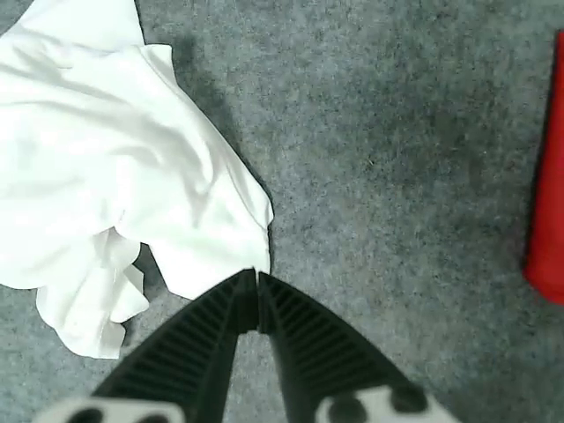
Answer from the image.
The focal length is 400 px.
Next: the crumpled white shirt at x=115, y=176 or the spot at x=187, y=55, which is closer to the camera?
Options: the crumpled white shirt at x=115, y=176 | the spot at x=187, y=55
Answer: the crumpled white shirt at x=115, y=176
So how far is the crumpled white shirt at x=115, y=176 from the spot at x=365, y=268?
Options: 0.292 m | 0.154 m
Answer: 0.154 m
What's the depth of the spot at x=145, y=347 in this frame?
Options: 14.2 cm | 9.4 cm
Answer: 9.4 cm
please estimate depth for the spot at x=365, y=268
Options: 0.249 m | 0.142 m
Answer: 0.249 m
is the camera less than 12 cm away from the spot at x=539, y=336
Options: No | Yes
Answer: No
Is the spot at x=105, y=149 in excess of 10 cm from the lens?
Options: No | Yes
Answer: Yes
